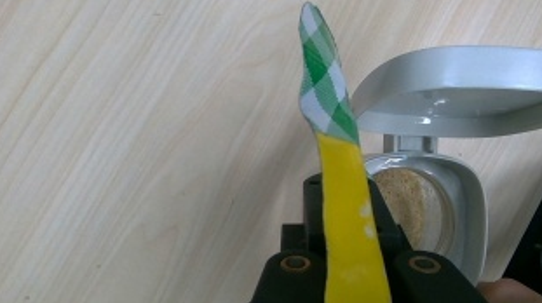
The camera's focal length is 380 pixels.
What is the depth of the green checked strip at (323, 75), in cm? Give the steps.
True size ≈ 1.0 cm
Edge pixels: (303, 81), (340, 71)
Size in the image = √((340 - 303)² + (81 - 71)²) = 38 px
Distance from the camera = focal length × true size / size in the image = 380 × 1.0 / 38 = 10.0 cm
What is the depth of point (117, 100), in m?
0.262
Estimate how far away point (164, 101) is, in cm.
26.5
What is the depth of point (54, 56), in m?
0.257
